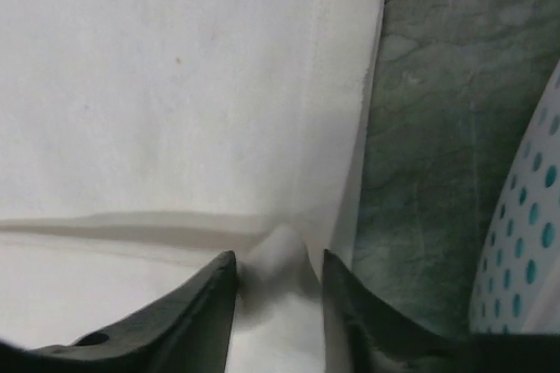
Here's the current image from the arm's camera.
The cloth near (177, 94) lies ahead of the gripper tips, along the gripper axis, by 5 cm.
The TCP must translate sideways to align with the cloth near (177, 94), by 4 cm left.
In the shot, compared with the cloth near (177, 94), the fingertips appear lower.
